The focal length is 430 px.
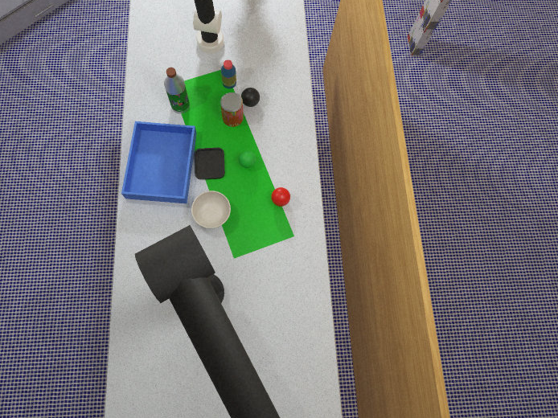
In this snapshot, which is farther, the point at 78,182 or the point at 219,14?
the point at 78,182

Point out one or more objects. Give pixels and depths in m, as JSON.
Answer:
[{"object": "can", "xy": [231, 109], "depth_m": 1.416}, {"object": "bottle", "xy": [228, 75], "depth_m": 1.489}, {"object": "bowl", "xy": [211, 209], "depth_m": 1.419}, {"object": "ball", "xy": [247, 159], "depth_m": 1.426}]

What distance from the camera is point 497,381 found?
1918 millimetres

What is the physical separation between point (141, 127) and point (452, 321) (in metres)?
1.562

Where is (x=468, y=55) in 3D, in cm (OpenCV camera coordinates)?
(104.6, -85.3, 243.5)

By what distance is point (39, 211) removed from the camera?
201.0 cm

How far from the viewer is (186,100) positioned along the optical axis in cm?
147.5

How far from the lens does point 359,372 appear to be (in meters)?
1.799

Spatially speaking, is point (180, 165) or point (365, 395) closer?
point (180, 165)

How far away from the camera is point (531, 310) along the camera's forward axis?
2.022m

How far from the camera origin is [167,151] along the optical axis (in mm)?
1472

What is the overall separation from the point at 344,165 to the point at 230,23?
75.2 centimetres

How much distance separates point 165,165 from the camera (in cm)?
145.6

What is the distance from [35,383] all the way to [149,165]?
110.5 cm

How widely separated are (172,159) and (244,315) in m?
0.574

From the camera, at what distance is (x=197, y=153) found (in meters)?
1.476

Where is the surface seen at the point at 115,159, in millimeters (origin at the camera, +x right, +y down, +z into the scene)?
(-809, -244, 2114)

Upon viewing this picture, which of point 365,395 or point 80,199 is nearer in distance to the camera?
point 365,395
